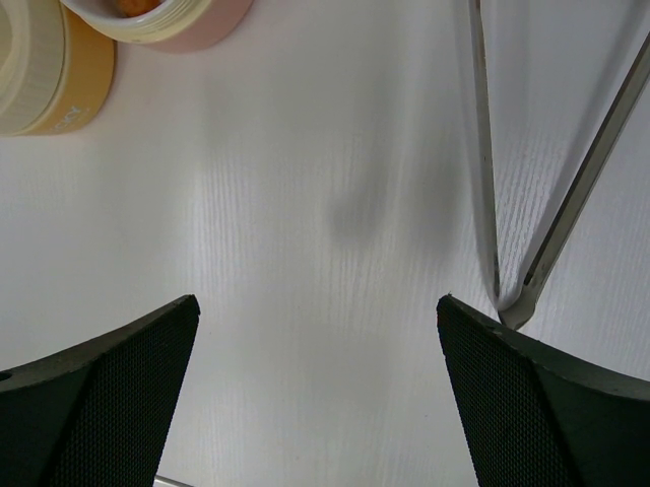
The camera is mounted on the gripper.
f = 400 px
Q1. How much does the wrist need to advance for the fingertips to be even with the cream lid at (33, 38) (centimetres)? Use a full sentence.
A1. In the pointing direction, the distance still to close between the jaws and the cream lid at (33, 38) is 14 centimetres.

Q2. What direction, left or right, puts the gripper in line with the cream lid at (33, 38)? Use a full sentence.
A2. With the gripper as reference, the cream lid at (33, 38) sits to the left.

